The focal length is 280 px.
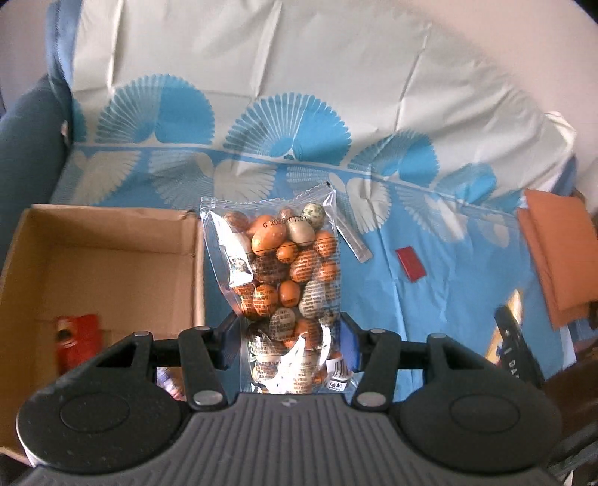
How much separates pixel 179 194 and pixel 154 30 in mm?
341

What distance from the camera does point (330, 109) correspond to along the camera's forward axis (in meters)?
0.54

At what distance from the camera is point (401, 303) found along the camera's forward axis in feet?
1.72

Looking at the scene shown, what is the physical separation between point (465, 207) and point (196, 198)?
77.5 cm

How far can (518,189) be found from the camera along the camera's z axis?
30.42 inches

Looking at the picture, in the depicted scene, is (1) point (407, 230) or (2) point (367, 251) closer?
(2) point (367, 251)

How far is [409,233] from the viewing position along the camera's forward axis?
0.63 metres

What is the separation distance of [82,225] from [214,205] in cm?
31.4

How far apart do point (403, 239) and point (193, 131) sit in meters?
0.52

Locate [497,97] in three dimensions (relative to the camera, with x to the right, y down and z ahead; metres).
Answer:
(0.574, -0.424, 0.531)

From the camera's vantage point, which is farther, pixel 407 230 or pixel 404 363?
pixel 407 230

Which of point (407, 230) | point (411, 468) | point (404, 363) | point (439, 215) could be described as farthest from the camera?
point (439, 215)

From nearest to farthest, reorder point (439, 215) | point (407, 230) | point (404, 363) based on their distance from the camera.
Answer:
point (404, 363) → point (407, 230) → point (439, 215)

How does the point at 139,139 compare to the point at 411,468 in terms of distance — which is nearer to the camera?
the point at 411,468

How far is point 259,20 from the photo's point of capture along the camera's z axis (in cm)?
38.3

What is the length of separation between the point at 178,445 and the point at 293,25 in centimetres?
58.4

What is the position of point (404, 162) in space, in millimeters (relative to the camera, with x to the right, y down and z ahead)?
(290, -225, 652)

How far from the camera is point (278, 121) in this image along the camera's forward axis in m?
0.54

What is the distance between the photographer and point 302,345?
141mm

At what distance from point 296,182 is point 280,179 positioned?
0.04 m

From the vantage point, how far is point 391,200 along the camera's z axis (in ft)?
2.17

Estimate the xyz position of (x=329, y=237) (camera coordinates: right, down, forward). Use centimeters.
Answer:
(2.1, -0.7, 15.1)

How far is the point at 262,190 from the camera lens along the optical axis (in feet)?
1.85
